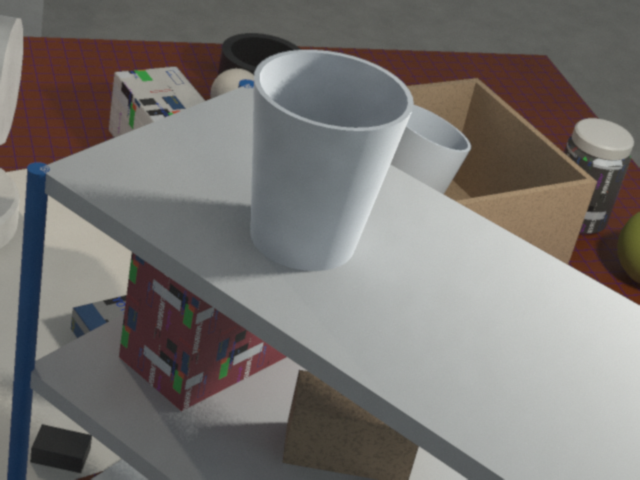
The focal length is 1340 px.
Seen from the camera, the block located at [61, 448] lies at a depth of 99.1cm.
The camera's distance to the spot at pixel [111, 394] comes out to 83.4cm.
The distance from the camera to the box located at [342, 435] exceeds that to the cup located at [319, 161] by 12.2cm.
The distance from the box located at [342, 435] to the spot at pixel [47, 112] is 72.9cm.
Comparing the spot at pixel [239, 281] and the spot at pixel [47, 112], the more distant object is the spot at pixel [47, 112].
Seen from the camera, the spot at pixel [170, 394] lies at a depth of 83.4cm.
